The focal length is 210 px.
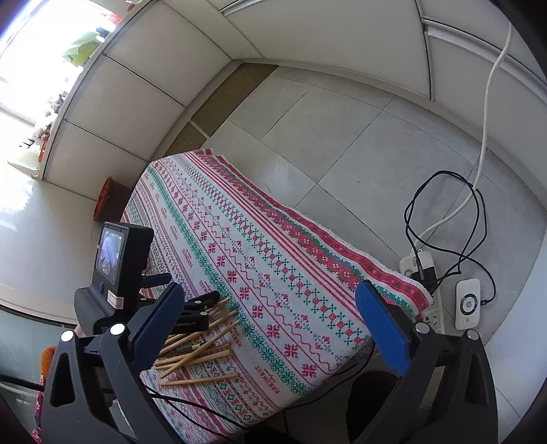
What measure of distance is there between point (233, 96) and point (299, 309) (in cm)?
104.3

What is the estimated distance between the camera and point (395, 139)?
0.423m

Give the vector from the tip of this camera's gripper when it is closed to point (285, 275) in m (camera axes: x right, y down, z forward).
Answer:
(0.015, 0.014, 0.080)

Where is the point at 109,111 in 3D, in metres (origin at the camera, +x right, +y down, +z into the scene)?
(-0.858, -0.612, 0.750)

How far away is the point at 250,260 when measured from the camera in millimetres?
241

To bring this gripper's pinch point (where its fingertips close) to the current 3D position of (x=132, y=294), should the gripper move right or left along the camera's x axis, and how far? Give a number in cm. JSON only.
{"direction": "left", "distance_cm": 11.8}

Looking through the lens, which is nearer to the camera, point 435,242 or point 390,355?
point 390,355

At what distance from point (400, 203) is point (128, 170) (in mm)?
1357

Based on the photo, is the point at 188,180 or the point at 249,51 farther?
the point at 249,51

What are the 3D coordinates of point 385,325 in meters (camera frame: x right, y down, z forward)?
(0.049, 0.042, 0.071)

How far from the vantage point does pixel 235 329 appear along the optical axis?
0.227 m

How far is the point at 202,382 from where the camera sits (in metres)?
0.225

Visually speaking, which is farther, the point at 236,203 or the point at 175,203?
the point at 175,203

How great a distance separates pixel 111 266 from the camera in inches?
5.93

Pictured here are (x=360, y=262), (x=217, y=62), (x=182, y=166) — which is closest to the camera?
(x=360, y=262)

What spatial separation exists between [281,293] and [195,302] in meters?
0.091

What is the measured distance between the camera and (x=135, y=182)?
112.6 cm

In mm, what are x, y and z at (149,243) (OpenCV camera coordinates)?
(-104, 15, 162)

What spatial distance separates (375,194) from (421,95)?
28.0cm

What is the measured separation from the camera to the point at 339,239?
0.234 m

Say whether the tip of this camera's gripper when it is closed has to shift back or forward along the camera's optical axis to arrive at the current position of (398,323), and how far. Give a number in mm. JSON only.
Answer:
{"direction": "back", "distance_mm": 63}

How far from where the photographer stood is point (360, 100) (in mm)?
505

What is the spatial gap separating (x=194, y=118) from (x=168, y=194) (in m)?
0.900

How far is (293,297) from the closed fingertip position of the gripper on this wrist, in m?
0.081

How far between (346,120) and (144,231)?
0.573 meters

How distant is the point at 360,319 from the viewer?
0.525 feet

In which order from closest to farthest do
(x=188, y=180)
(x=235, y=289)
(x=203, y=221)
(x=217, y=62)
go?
(x=235, y=289), (x=203, y=221), (x=188, y=180), (x=217, y=62)
